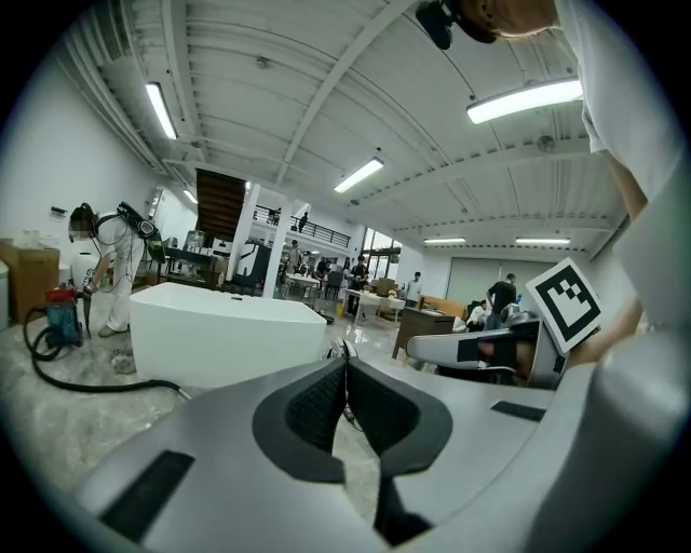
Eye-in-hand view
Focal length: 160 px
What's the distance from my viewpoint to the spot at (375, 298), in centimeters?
Around 327.1 centimeters.
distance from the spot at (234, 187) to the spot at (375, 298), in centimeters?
Around 422.3 centimeters.
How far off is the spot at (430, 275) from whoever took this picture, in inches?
Around 209.7 inches.
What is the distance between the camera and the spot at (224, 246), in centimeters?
Around 344.4 centimeters.
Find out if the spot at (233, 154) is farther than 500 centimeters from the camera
No.
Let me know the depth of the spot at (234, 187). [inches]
Around 128.1 inches.
